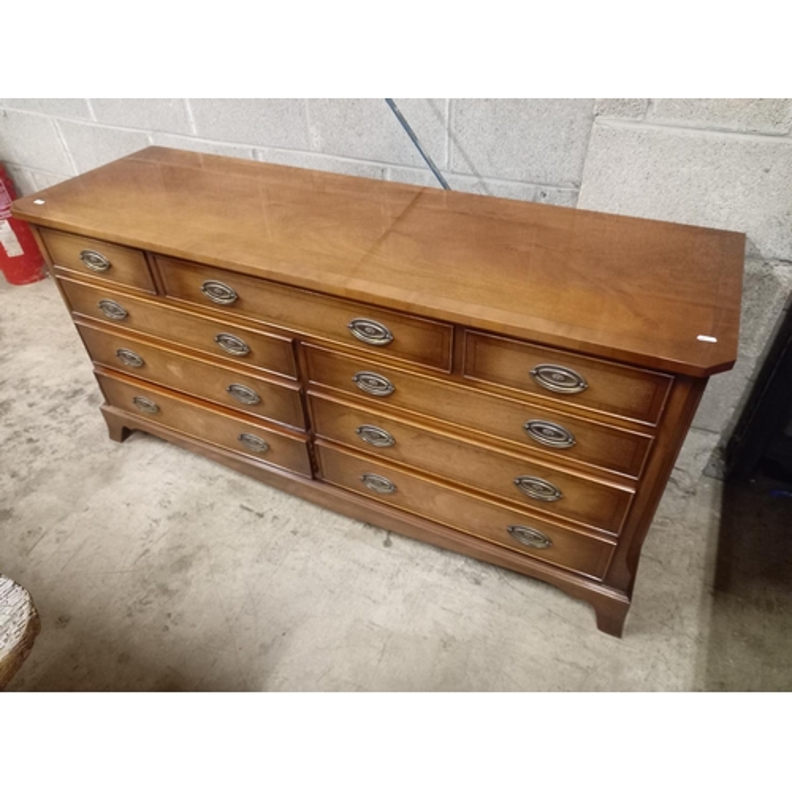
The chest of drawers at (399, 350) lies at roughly 1541 millimeters from the camera.
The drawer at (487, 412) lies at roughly 1545 millimeters from the camera.
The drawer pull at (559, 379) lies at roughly 1416 millimeters from the camera.
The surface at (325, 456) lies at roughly 1905 millimeters from the camera.
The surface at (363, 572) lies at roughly 1921 millimeters from the camera.
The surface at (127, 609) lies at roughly 1857 millimeters from the camera.
